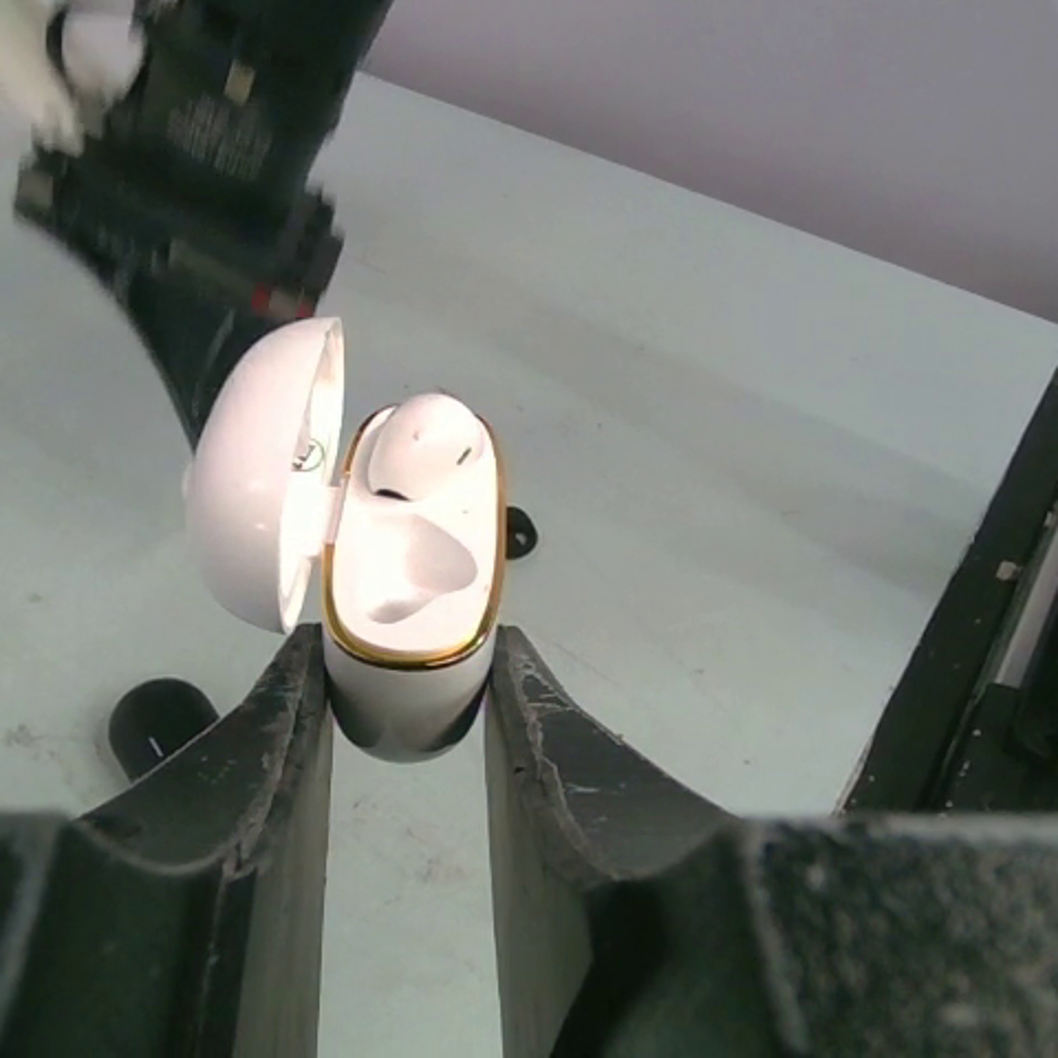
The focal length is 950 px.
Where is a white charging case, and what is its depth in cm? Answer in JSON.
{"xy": [287, 512], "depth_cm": 10.9}
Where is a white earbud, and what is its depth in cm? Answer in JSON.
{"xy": [430, 439], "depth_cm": 13.1}
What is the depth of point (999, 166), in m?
0.625
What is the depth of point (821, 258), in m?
0.651
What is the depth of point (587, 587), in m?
0.438
